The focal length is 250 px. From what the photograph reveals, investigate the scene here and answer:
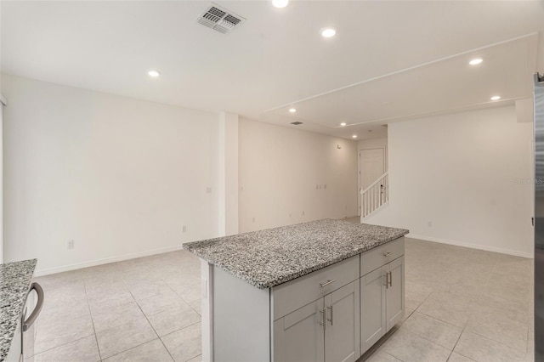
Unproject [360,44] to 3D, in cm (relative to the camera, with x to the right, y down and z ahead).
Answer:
(89, -137, 250)

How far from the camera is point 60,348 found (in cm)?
207

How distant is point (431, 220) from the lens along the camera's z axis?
544cm

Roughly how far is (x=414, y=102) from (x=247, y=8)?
358 cm

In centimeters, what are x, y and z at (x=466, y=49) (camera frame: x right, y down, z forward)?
(200, -136, 256)

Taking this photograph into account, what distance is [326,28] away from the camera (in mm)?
2223

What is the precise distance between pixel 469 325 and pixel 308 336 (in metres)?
1.97

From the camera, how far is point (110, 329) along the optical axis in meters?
2.32

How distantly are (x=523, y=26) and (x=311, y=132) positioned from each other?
5219 mm

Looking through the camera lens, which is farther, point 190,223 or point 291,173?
point 291,173

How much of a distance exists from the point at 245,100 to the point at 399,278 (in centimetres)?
352

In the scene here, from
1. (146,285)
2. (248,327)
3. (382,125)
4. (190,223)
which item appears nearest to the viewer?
(248,327)

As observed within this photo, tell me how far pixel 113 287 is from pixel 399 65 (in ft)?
14.7

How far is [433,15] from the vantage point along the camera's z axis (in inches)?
80.6

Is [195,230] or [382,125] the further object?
[382,125]

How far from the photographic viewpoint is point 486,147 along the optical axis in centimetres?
473

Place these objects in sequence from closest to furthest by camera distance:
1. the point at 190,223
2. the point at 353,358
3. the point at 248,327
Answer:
the point at 248,327, the point at 353,358, the point at 190,223

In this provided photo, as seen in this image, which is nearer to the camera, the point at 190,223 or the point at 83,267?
the point at 83,267

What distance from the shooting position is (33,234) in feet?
11.3

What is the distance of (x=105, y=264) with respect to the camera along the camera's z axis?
3.97m

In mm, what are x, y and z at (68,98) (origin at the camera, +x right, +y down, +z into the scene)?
(-3027, -1220, 3695)

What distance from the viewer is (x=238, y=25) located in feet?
7.18

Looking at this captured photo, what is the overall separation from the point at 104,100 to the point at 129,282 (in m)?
2.84
